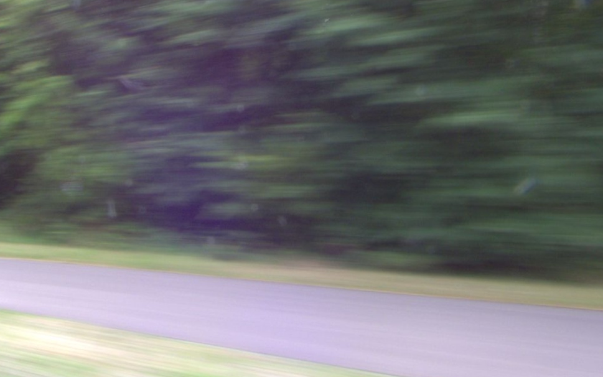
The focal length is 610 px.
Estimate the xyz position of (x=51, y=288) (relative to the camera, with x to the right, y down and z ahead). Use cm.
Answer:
(-368, 142, 854)

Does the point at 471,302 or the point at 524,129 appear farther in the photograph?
the point at 524,129

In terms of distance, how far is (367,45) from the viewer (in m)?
9.03

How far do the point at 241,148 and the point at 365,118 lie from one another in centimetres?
232

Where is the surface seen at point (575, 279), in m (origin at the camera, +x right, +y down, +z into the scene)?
(3.75, 1.22, 9.39)

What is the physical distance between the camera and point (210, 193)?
12504 millimetres

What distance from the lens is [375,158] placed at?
32.5 ft

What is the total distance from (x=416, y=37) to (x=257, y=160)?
301cm

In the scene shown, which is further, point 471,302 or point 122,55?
point 122,55

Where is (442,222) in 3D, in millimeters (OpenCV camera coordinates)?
(2148, 512, 10175)

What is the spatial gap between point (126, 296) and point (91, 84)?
7899 millimetres

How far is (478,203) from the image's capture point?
31.3 feet

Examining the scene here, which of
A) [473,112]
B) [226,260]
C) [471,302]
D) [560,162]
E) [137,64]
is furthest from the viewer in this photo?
[137,64]

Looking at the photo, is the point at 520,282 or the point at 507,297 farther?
the point at 520,282

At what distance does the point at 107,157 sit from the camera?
12442 mm

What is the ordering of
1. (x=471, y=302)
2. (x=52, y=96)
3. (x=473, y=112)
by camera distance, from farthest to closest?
1. (x=52, y=96)
2. (x=473, y=112)
3. (x=471, y=302)

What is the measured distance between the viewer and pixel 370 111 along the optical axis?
10646 millimetres

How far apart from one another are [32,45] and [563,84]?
10.4 meters

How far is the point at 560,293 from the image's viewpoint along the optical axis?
8637 mm

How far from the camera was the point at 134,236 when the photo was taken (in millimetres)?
13193

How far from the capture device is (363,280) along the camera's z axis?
9.56 m

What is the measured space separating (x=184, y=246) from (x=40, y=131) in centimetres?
438

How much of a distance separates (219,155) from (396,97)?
345 cm
